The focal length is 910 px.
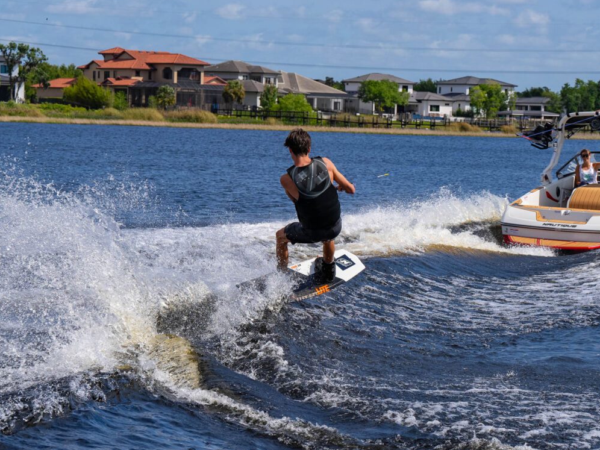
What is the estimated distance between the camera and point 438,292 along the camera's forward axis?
48.8ft

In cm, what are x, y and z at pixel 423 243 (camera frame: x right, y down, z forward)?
(256, 39, 1889)

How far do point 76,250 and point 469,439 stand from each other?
7509mm

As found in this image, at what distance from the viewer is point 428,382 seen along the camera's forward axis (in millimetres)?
9505

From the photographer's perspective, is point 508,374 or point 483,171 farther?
point 483,171

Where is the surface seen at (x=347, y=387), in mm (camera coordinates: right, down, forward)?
(486, 1648, 9269)

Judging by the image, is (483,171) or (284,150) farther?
(284,150)

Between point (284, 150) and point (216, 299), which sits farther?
point (284, 150)

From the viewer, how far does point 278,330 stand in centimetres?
1152

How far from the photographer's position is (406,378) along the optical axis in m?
9.69

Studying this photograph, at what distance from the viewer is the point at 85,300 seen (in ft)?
37.0

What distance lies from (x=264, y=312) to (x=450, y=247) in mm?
7777

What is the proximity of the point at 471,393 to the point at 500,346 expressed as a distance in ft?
7.58

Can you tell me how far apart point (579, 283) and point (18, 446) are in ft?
37.3

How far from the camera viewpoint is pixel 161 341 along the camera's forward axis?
34.2ft

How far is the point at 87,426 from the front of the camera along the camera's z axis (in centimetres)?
774

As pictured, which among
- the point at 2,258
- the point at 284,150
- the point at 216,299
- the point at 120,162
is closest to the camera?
the point at 216,299

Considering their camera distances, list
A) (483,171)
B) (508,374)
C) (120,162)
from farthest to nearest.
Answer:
(483,171), (120,162), (508,374)

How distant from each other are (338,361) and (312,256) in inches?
247

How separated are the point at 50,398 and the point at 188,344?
2.51 meters

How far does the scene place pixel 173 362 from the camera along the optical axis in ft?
31.9

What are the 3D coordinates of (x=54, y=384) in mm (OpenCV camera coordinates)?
(-2294, 1492, 8571)

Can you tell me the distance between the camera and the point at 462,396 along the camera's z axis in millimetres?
8956
